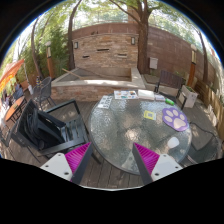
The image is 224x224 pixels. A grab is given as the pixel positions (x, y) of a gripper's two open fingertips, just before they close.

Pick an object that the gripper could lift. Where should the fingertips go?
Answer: [[170, 137], [175, 148]]

